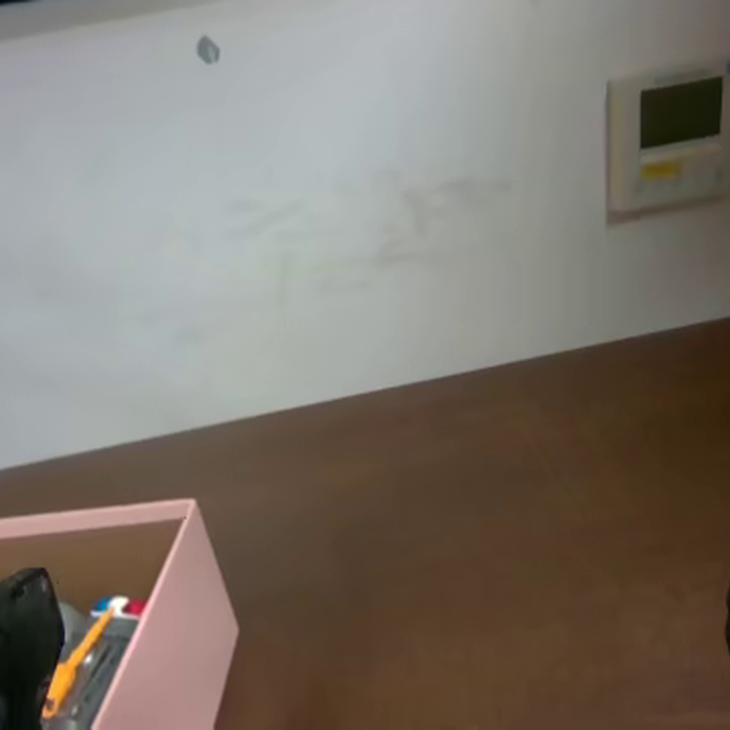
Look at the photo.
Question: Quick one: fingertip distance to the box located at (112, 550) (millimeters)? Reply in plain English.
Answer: The box located at (112, 550) is located 322 millimeters from the end effector's fingertips.

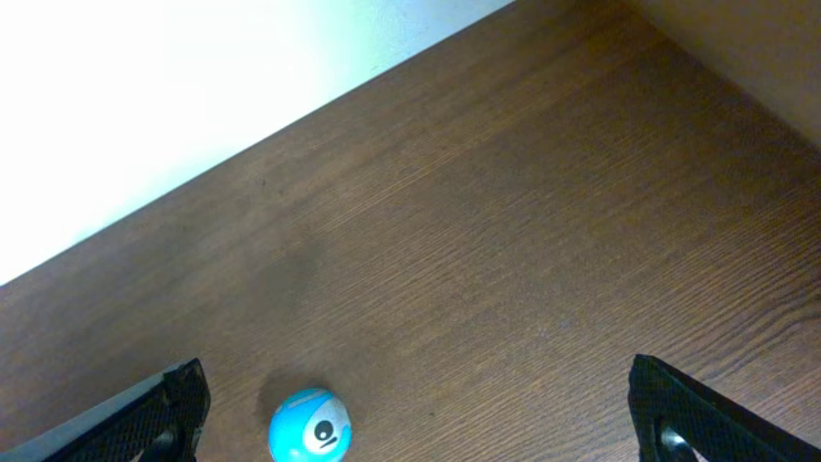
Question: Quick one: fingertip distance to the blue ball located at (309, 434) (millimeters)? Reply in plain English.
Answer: The blue ball located at (309, 434) is located 222 millimeters from the end effector's fingertips.

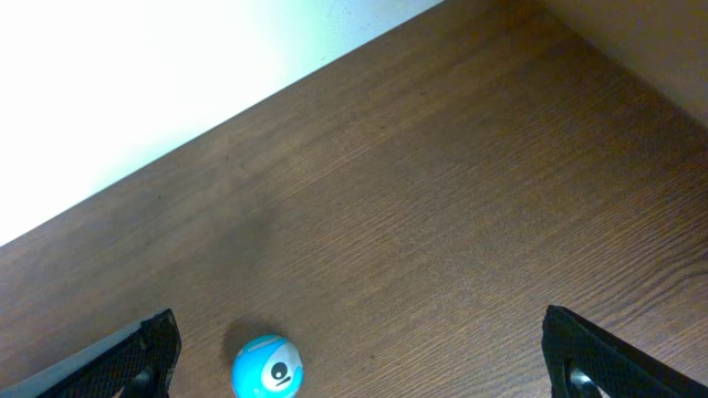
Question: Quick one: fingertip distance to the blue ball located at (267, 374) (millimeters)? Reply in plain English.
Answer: The blue ball located at (267, 374) is located 222 millimeters from the end effector's fingertips.

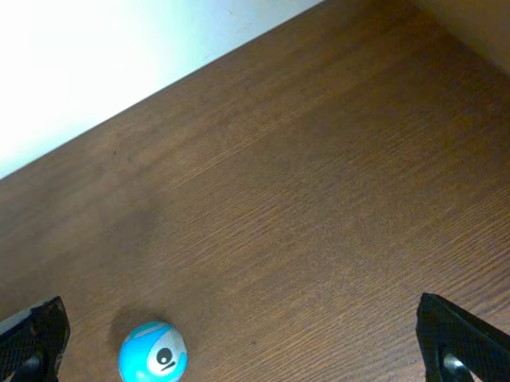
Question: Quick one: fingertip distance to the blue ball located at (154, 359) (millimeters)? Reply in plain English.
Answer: The blue ball located at (154, 359) is located 222 millimeters from the end effector's fingertips.

